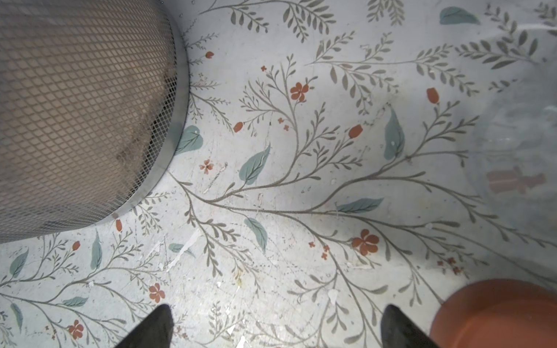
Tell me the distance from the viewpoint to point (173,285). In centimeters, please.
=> The distance between the lens and point (173,285) is 19.0 centimeters.
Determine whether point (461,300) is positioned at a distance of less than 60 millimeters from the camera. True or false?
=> False
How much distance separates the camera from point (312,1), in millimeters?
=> Relative to the camera, point (312,1) sits at a depth of 181 millimeters.
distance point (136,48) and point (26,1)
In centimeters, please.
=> The Euclidean distance from point (136,48) to point (26,1) measures 5.3 centimeters.
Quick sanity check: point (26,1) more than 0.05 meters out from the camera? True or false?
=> True
